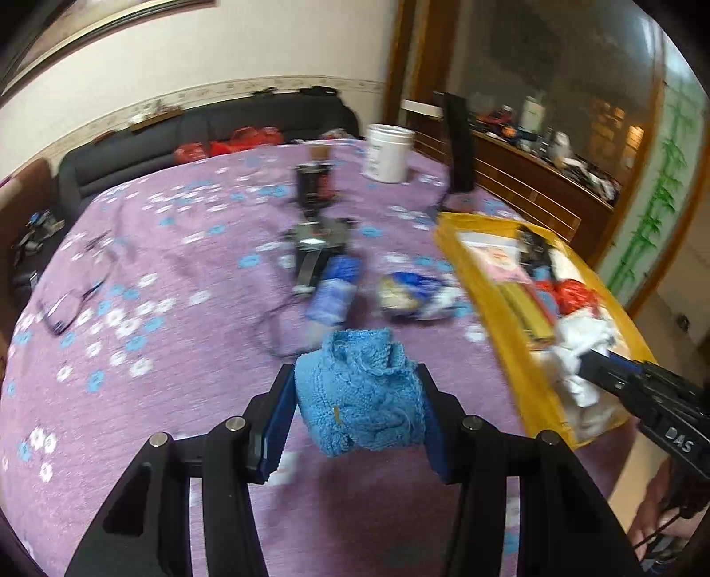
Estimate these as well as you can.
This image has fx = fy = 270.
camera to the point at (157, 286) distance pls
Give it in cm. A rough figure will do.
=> 24 centimetres.
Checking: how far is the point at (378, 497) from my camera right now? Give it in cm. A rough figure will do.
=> 14 centimetres.
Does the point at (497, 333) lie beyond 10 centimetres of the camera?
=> Yes.
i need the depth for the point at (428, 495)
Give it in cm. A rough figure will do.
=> 14 centimetres.
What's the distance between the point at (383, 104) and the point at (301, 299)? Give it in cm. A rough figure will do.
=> 175 centimetres.
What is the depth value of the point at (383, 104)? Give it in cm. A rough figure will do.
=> 144 centimetres.
